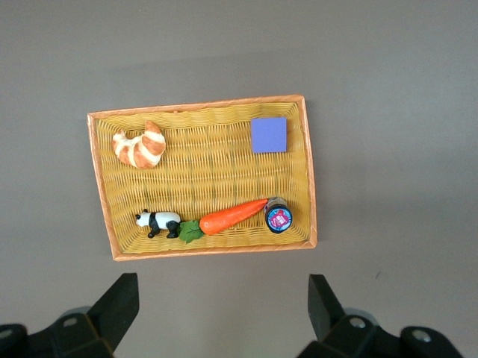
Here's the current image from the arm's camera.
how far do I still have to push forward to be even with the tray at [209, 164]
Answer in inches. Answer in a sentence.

Along the tool axis, the tray at [209, 164] sits beyond the tool tip by 16.8 inches.

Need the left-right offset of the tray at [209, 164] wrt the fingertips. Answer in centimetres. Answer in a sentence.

Lining my fingers up with the tray at [209, 164] takes a sideways move of 5.5 centimetres to the left.

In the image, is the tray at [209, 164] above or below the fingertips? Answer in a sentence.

The tray at [209, 164] appears above the fingertips in the image.

